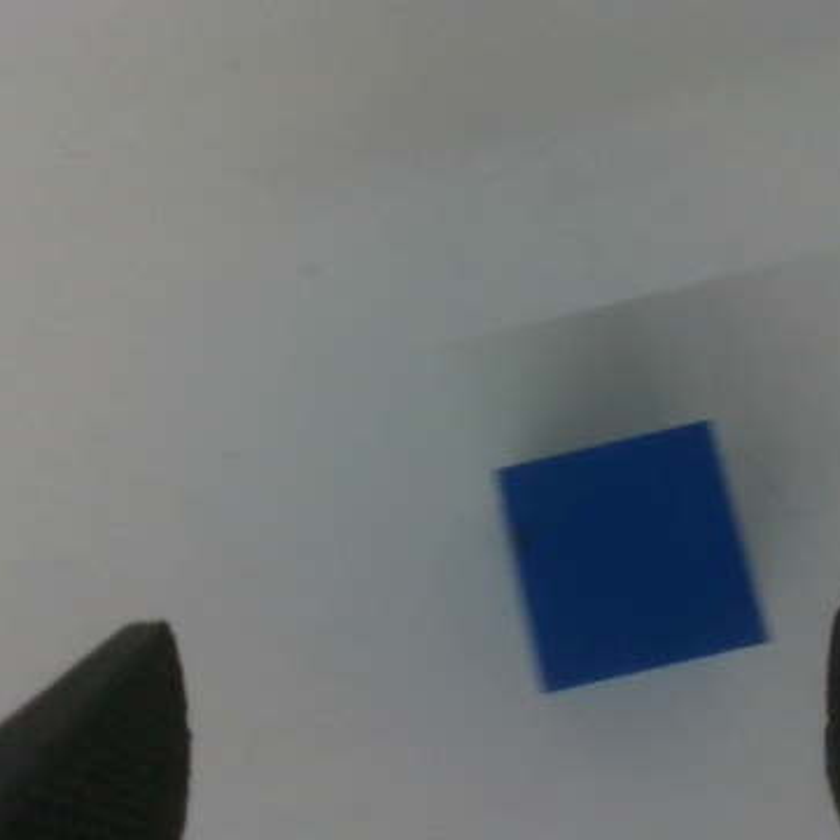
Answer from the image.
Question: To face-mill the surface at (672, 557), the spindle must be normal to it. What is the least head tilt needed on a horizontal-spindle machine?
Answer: Roughly 86°.

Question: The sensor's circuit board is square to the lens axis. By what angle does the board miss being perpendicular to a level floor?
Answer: Roughly 75°.

